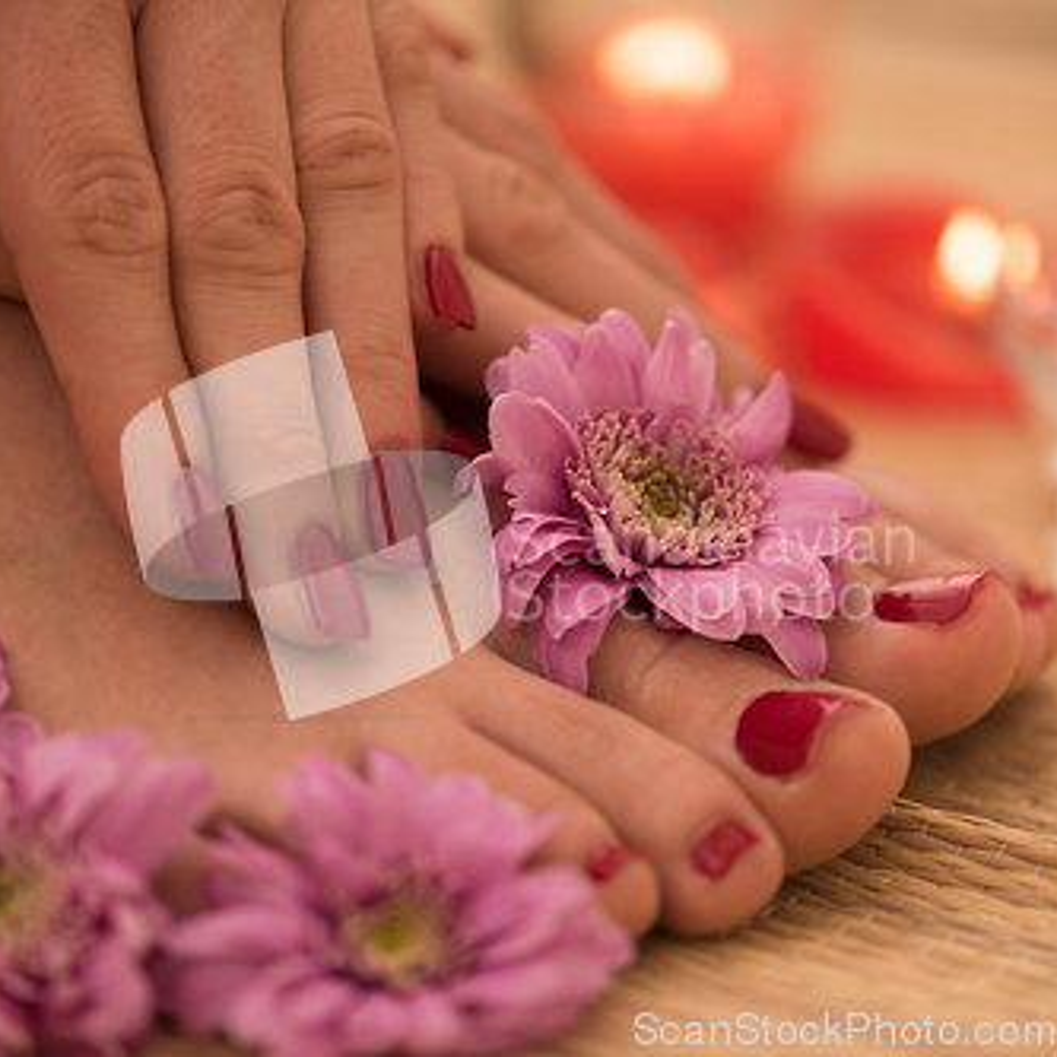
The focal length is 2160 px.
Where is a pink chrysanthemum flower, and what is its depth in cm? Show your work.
Position in the image: (655, 499)
Endpoints: (487, 385), (836, 604)
Apparent span = sqrt((836 - 487)^2 + (604 - 385)^2) = 412 px
Actual span ≈ 5.5 cm
Distance from the camera = focal length * actual span / apparent span = 2160 * 5.5 / 412 = 28.8 cm
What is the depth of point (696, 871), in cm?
26.6
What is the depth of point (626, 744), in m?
0.28
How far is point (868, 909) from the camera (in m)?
0.28
